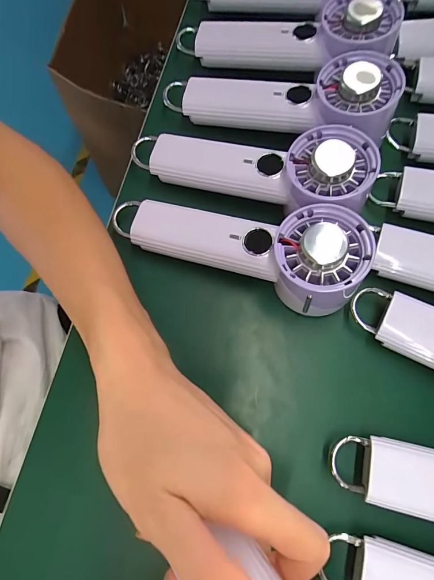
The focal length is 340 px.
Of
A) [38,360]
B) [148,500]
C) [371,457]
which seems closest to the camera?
[148,500]

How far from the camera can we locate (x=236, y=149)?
0.913 ft

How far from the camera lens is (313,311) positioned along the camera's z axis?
24.8 cm

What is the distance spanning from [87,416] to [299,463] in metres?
0.161

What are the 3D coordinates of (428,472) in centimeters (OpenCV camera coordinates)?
(13.2, 11.3, 21.1)

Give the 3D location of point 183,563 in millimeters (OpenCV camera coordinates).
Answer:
(-13, 105, 130)

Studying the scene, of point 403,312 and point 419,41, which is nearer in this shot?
point 403,312

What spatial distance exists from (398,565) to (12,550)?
0.833 feet

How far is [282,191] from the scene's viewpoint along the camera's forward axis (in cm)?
25.6

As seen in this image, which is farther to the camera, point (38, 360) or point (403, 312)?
point (38, 360)

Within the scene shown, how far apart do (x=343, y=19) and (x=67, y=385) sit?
367mm

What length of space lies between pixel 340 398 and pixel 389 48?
284mm

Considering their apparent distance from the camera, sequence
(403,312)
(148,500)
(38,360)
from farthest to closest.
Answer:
(38,360), (403,312), (148,500)

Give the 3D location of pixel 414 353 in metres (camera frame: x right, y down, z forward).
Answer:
(0.139, 0.045, 0.238)

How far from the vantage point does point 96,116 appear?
705 millimetres

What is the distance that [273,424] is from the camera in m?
0.245

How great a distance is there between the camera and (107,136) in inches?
30.35

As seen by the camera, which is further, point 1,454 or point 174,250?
point 1,454

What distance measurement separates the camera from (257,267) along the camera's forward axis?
0.790 ft

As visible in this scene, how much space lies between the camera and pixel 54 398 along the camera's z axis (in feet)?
0.853

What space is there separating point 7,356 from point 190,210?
0.243m

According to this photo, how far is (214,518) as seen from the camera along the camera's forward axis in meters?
0.145

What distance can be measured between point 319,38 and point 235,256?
210mm
